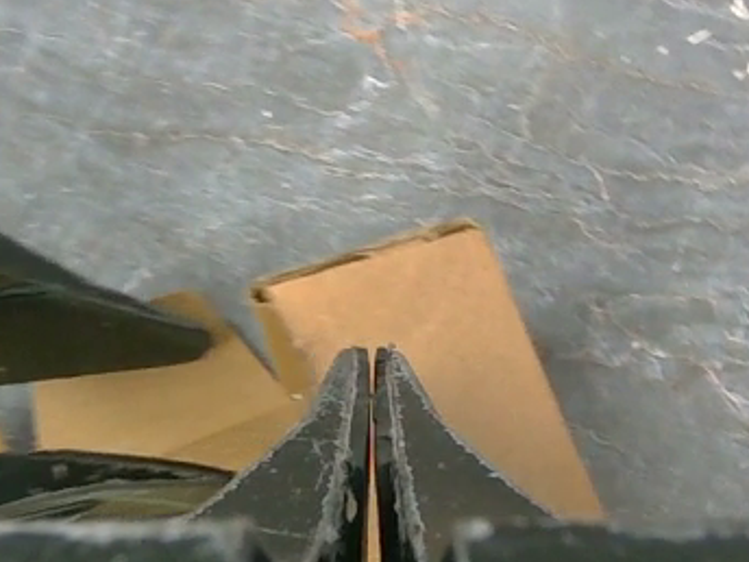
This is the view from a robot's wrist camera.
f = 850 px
Q1. In which direction and by how much should the end effector translate sideways to align with the plain brown cardboard paper box at column 425, row 292? In centimetres, please. Tell me briefly.
A1. About 1.2 centimeters right, I think.

Q2. How far ahead of the fingertips, along the gripper's axis, is the plain brown cardboard paper box at column 425, row 292? In centimetres, please. Tell me briefly.
A2. About 2.9 centimeters, forward only.

